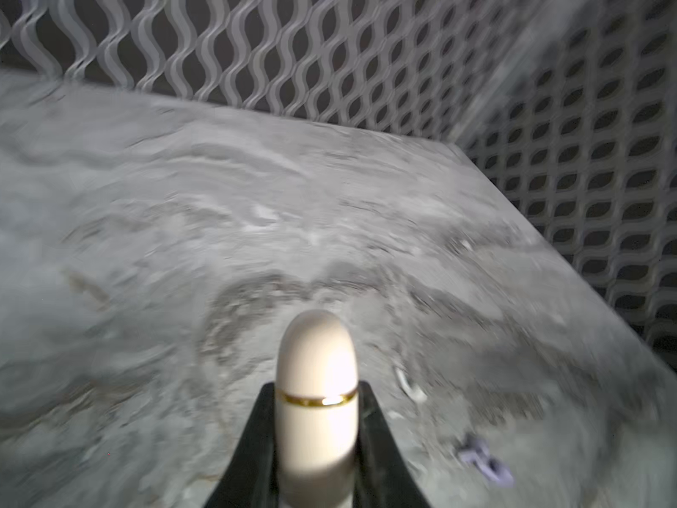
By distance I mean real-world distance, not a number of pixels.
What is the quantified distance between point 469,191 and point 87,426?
0.706 metres

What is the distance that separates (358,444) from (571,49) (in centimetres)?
90.0

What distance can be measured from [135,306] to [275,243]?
0.489 ft

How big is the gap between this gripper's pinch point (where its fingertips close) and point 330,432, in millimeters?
30

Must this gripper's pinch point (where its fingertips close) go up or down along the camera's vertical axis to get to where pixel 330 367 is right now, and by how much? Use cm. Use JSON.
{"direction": "up", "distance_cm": 1.9}

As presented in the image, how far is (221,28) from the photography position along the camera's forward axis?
40.1 centimetres

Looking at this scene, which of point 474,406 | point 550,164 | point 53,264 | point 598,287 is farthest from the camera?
point 550,164

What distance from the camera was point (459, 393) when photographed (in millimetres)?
323

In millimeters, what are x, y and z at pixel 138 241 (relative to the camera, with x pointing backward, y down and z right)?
(-258, -12, -192)

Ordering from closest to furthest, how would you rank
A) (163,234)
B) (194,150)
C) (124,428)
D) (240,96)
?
1. (124,428)
2. (163,234)
3. (194,150)
4. (240,96)

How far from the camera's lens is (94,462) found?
171 mm

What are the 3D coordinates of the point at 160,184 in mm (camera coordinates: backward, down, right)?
(-306, -74, -204)

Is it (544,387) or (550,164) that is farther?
(550,164)

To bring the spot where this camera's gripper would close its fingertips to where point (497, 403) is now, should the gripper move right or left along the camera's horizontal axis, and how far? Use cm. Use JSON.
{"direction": "right", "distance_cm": 18.3}

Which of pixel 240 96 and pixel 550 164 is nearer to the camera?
pixel 240 96

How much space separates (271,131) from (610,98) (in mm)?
693

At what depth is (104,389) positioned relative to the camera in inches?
7.51

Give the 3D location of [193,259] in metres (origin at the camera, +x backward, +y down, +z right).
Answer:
(-0.273, 0.004, -0.145)

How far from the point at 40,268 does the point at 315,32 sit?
0.489 m

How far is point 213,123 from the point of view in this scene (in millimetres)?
412

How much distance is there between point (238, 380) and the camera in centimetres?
23.2

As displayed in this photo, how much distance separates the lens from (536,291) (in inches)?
20.47

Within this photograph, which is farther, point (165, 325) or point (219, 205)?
point (219, 205)

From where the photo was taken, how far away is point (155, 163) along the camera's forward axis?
31.9cm

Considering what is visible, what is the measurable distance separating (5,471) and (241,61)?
508 millimetres

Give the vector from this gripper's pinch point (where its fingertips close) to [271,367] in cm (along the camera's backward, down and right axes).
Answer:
(-15.3, 4.6, -5.2)

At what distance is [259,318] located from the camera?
0.269 metres
